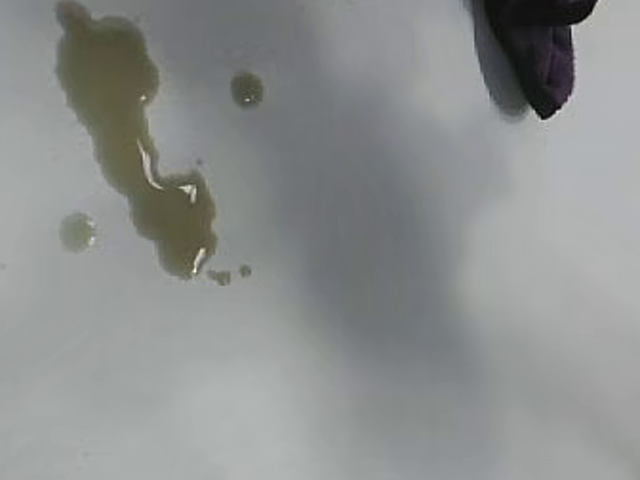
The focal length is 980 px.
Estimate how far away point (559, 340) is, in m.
0.407
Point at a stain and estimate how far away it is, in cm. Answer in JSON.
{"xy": [109, 75], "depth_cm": 28.2}
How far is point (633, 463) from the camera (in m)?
0.449
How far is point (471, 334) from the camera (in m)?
0.378
